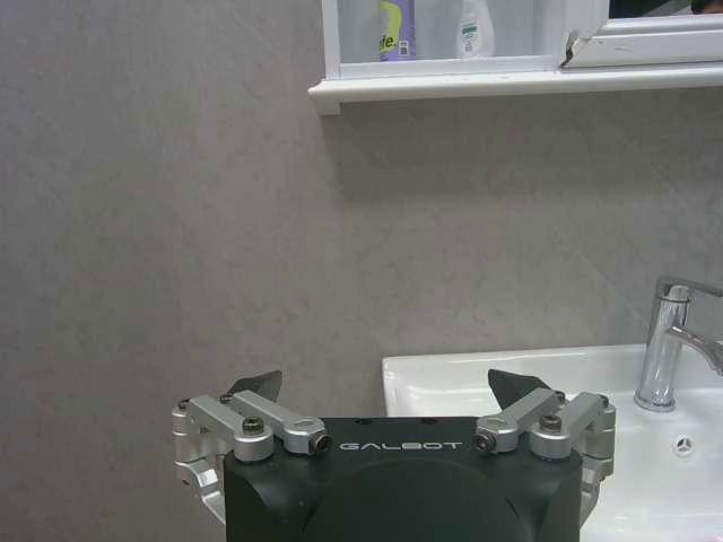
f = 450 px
Query: the depth at the surface at [153, 199], in cm?
Result: 65.0cm
Query: How far into the scene is the surface at [316, 130], counting from the camera, in cm?
Result: 63.2cm
Query: Estimate depth: the surface at [471, 42]. Give it in cm.
Result: 54.0cm
Query: From the camera, how far is the surface at [297, 204], in cm?
Result: 65.4cm
Query: What distance separates the surface at [471, 42] from the surface at [347, 33], in cm?
Result: 17.3cm
